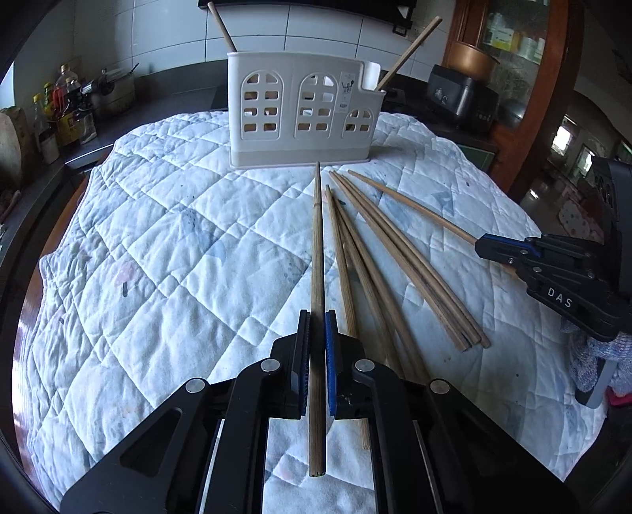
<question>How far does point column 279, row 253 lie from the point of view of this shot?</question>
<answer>19.3 centimeters</answer>
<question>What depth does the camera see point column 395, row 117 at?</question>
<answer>52.8 centimeters</answer>
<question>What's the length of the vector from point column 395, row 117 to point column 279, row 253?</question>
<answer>53.4 centimeters</answer>
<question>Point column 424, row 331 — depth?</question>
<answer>16.0 centimeters</answer>
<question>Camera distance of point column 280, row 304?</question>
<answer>16.3 centimeters</answer>
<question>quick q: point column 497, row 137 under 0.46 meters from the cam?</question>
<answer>no</answer>
